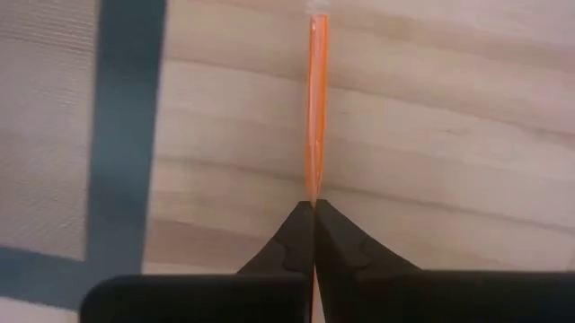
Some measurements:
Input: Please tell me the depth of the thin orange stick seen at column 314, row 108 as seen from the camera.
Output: Estimated at 120 millimetres.
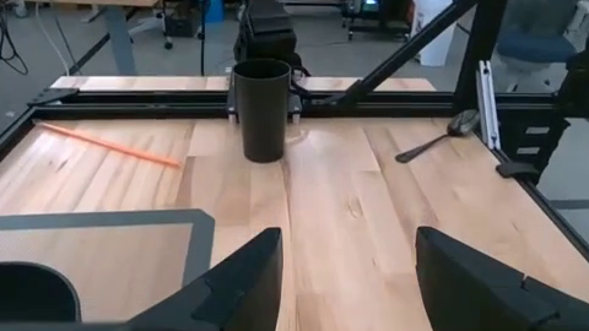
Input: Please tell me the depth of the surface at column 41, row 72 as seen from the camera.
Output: Estimated at 2870 millimetres.
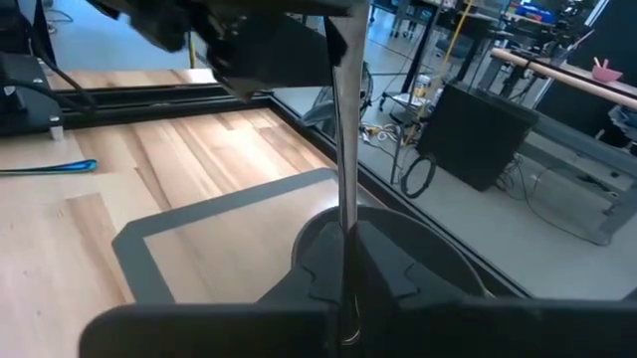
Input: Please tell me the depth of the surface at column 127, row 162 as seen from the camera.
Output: Estimated at 371 millimetres.
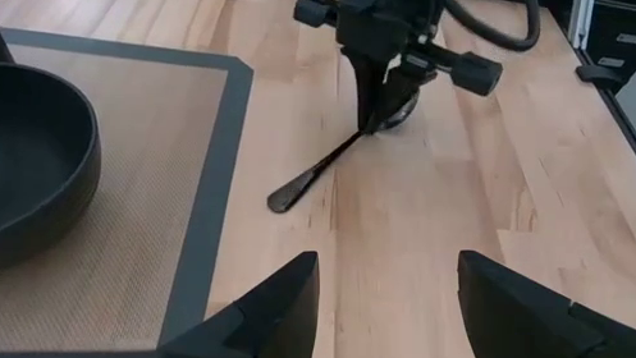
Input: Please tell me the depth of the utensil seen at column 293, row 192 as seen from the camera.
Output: Estimated at 346 millimetres.
